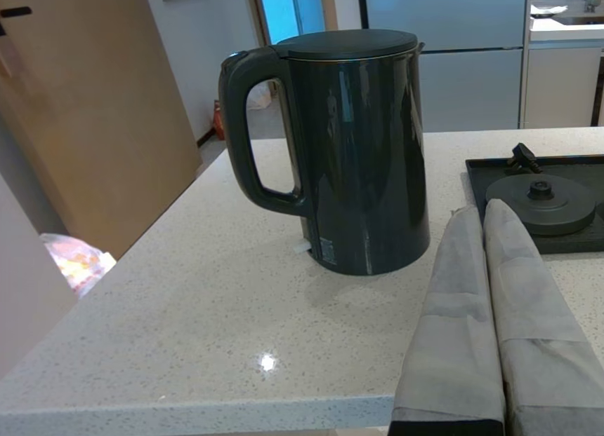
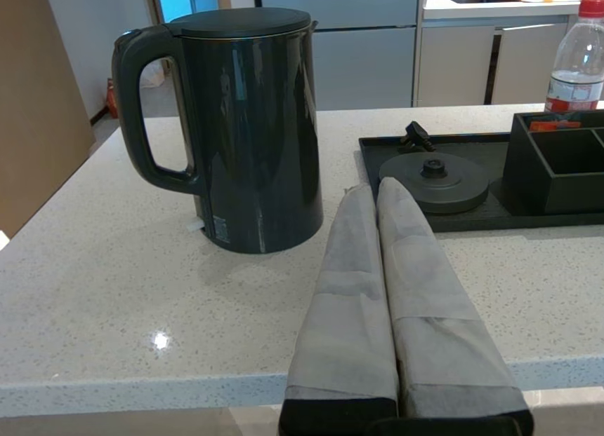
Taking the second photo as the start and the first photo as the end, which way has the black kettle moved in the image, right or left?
right

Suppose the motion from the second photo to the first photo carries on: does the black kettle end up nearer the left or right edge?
right

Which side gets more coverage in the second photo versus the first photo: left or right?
right

